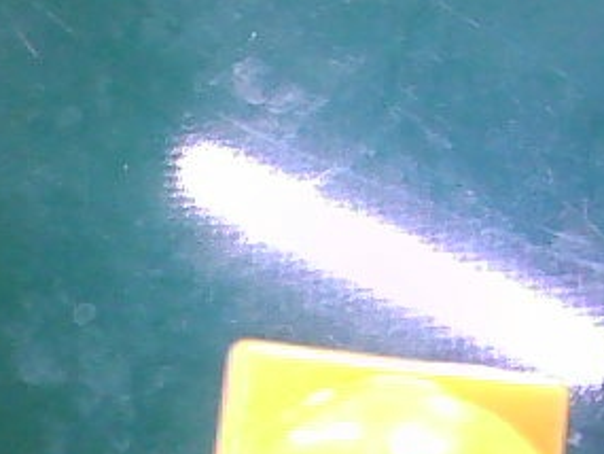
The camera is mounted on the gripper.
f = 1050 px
Could you estimate how far pixel (412, 255) is from the camera? Use metres. Just the number. Answer: 0.377
Could you estimate how far pixel (100, 319) is from the camera? Use metres. Just the number. Answer: 0.350
Could you estimate how far pixel (145, 151) is from the camera? Use metres. Just the number. Answer: 0.393
